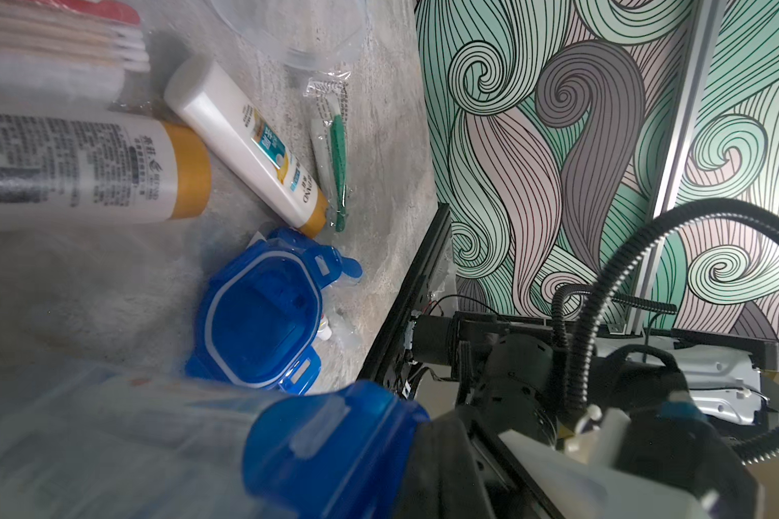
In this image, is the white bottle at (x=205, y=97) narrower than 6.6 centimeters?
Yes
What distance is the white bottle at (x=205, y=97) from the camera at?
Close to 15.4 centimeters.
